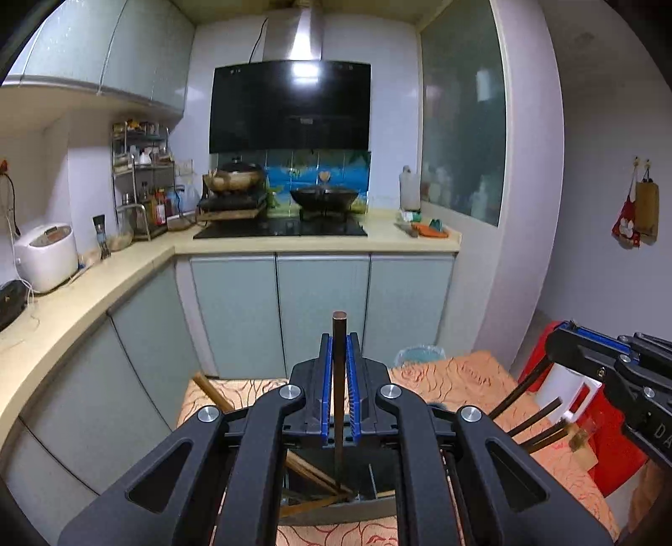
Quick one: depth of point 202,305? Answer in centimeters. 102.8 centimeters
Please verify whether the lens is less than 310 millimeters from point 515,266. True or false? false
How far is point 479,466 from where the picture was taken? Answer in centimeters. 4.4 centimeters
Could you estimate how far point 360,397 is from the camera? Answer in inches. 3.1 inches
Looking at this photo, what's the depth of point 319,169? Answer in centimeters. 136.6 centimeters
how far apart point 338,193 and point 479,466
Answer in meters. 1.101 meters
